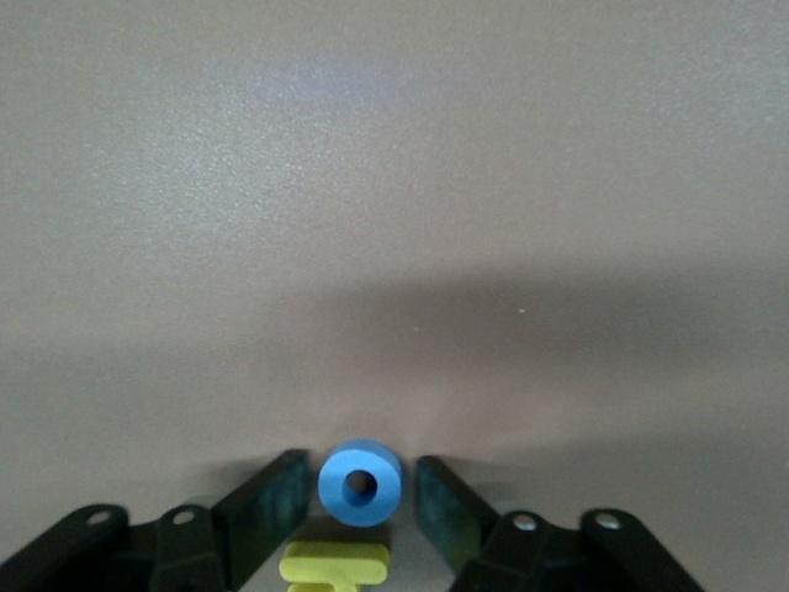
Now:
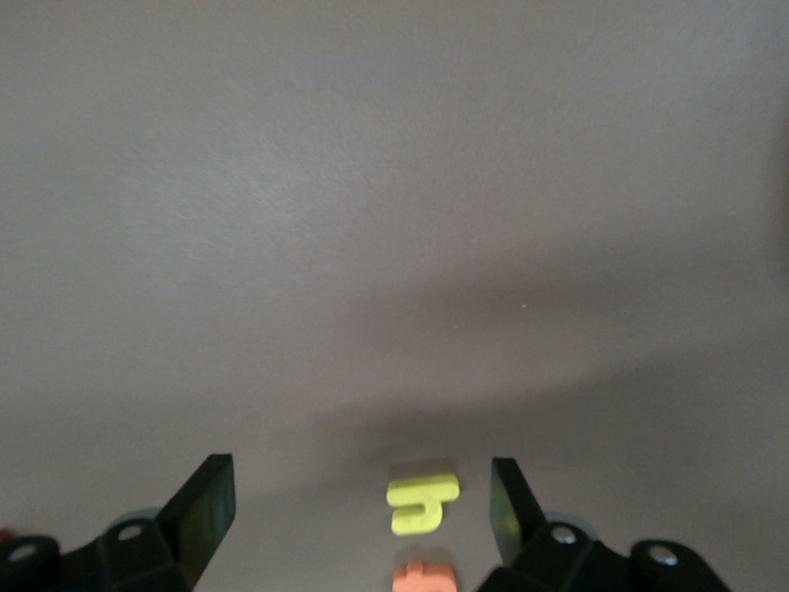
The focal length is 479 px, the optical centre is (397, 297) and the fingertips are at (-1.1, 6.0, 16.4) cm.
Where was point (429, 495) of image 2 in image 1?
[342, 573]
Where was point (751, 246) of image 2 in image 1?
out of view
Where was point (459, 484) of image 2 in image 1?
[388, 559]
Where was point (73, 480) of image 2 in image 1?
out of view
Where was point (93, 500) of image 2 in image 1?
out of view
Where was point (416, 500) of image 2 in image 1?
[321, 577]
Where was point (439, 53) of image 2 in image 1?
out of view
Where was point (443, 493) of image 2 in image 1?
[362, 574]
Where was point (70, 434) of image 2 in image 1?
out of view
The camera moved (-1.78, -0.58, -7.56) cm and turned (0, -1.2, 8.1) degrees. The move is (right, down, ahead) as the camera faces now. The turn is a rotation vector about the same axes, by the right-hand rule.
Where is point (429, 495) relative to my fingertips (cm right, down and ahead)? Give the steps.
Same point in image 1: (342, 573)
Lens distortion: small
Corrected for the turn = (342, 573) rotated by (0, 1.2, -8.1) degrees = (391, 577)
Disparity in y = 577 - 495 = 82 px
Pixels from centre = 577 - 297 = 280 px
Depth = (focal length × move down - pixels from centre × move ahead) / disparity = (479 × (-0.58) - 280 × (-7.56)) / 82 = (-277.82 - (-2116.8)) / 82 = 1838.98 / 82 = 22.4 cm
Right of the camera = (x - centre x) × depth / focal length = (429 - 397) × 22.4 / 479 = 1.5 cm
Down from the camera = (y - centre y) × depth / focal length = (495 - 297) × 22.4 / 479 = 9.3 cm
From the fingertips = (right, down, depth) - fingertips = (1.5, 9.3, 22.4) - (-1.1, 6.0, 16.4) = (2.6, 3.3, 6.0) cm
Between the fingers? no
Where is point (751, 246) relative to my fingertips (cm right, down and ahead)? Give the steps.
Same point in image 1: out of view, so can't triangulate
Depth by eye ≈ 20.3 cm
Right of the camera ≈ 15.2 cm
Down from the camera ≈ -2.2 cm
From the fingertips = (right, down, depth) - fingertips = (15.2, -2.2, 20.3) - (-1.1, 6.0, 16.4) = (16.3, -8.2, 3.9) cm
Between the fingers? no
